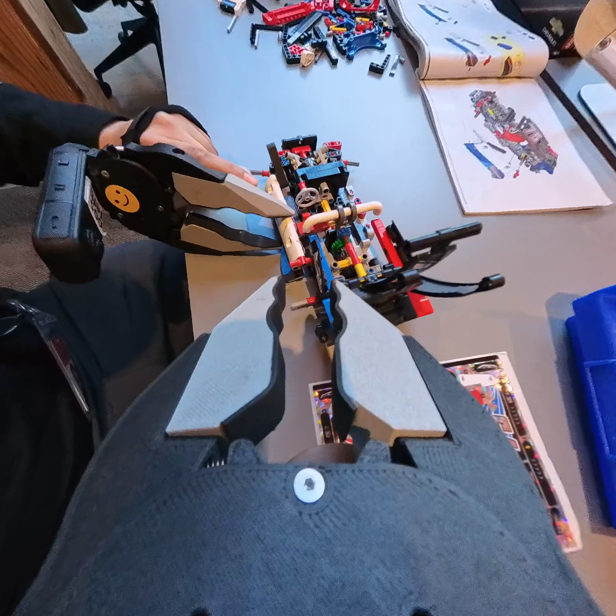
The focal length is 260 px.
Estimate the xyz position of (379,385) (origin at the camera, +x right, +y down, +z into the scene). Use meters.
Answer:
(0.021, 0.023, 0.075)

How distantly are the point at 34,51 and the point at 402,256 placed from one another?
44.89 inches

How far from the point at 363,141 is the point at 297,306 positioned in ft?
0.850

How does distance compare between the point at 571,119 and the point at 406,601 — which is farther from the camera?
the point at 571,119

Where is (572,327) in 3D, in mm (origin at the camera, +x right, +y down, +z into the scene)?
(272, 20, 266)

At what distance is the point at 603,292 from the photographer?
231mm

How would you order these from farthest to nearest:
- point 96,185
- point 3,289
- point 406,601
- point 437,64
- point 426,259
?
point 437,64, point 3,289, point 96,185, point 426,259, point 406,601

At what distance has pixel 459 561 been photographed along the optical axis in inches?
1.61

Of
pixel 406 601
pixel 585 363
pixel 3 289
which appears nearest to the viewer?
pixel 406 601

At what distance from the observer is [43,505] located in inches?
9.54

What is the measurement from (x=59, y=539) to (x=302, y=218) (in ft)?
0.798

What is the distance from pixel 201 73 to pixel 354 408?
19.84 inches

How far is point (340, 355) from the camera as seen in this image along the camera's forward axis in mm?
86

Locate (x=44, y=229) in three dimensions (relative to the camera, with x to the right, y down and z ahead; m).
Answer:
(-0.164, -0.049, 0.161)

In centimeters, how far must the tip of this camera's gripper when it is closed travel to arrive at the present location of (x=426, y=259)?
8.6

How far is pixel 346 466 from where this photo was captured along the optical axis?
53 millimetres

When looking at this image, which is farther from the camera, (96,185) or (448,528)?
(96,185)

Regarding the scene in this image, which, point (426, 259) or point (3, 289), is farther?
point (3, 289)

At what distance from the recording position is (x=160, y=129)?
0.727ft

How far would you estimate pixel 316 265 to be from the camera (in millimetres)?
220

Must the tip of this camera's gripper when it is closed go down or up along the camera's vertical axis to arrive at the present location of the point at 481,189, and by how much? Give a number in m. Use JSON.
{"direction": "up", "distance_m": 0.137}

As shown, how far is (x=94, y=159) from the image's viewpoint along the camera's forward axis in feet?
0.645

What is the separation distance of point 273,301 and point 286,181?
18.4 centimetres

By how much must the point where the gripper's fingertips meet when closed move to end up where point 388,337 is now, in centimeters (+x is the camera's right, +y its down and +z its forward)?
(3.0, 2.5, -5.9)

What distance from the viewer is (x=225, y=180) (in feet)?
0.686

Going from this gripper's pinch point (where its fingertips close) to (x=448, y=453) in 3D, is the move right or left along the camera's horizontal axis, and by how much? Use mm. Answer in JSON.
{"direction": "right", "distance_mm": 33}

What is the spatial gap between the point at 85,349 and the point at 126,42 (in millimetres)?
1613
